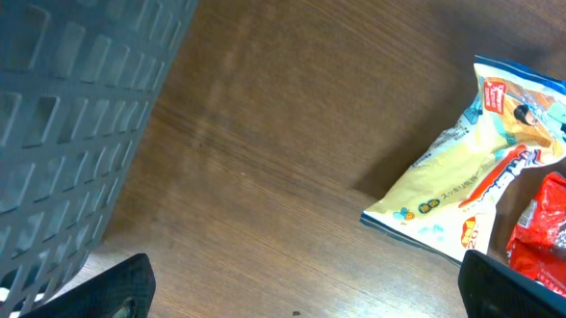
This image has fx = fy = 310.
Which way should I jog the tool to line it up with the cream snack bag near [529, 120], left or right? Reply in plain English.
Right, no doubt.
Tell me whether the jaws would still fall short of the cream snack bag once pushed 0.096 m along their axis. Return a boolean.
true
